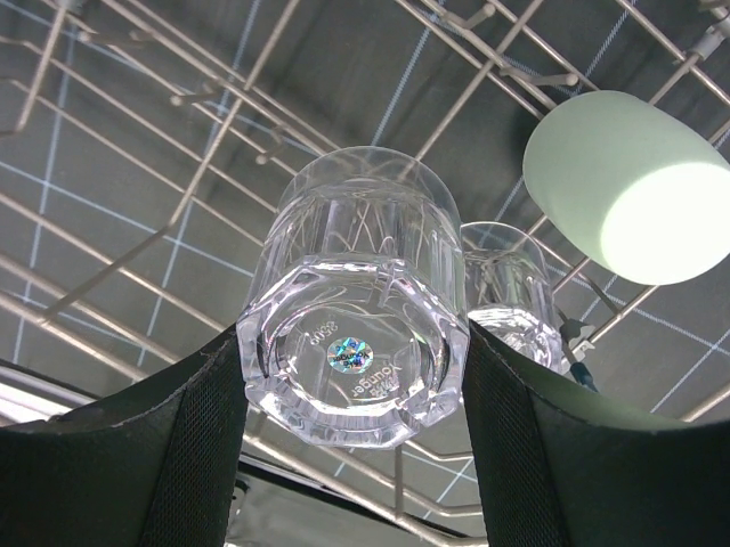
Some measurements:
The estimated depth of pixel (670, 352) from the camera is 363 millimeters.
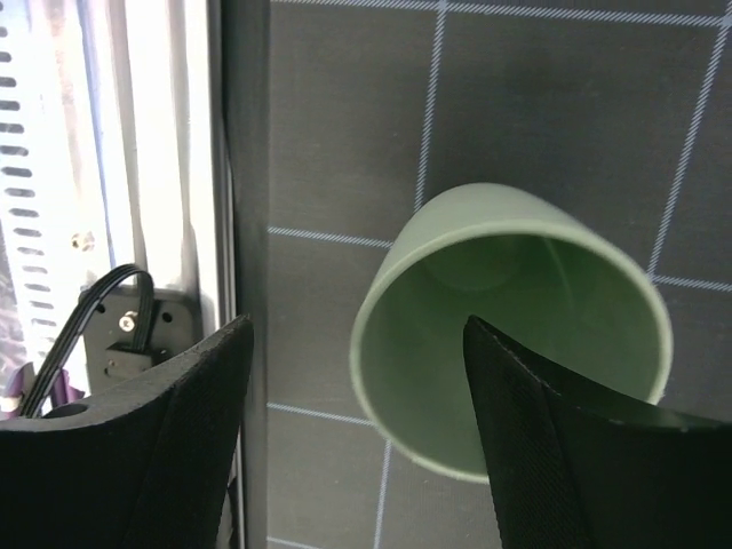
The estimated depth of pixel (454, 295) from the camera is 215 millimeters.
